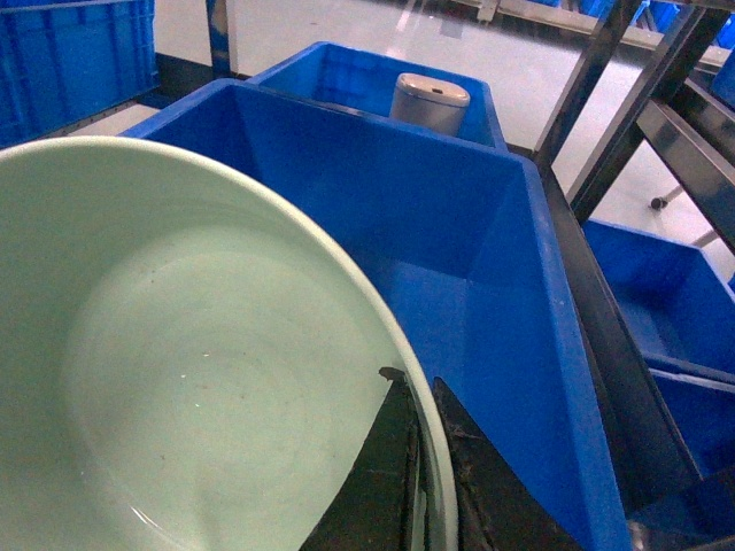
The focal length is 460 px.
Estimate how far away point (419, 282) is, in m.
0.569
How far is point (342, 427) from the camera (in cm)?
10.4
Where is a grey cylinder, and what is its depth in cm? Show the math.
Pixel: (430, 103)
Opposite edges: (394, 92), (464, 113)
Apparent size = sqrt((464 - 394)^2 + (113 - 92)^2) = 73 px
Real size: about 13.0 cm
Distance from the camera = focal length * real size / apparent size = 460 * 13.0 / 73 = 81.9 cm
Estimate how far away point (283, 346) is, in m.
0.109
